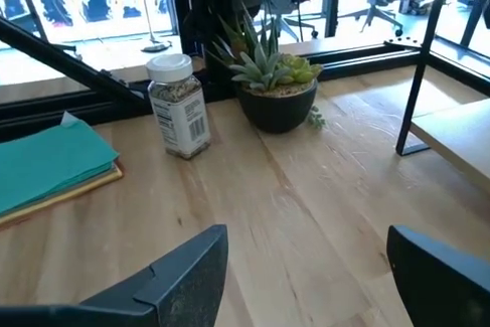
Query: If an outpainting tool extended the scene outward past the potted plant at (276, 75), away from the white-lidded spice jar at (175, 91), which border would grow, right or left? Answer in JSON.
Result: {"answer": "right"}
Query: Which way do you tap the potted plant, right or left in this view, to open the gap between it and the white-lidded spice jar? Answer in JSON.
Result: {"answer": "right"}
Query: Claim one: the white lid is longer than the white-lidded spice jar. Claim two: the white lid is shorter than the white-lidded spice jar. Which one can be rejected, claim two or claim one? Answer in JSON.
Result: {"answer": "claim one"}
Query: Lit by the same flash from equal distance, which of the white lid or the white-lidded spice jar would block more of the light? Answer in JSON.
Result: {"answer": "the white-lidded spice jar"}
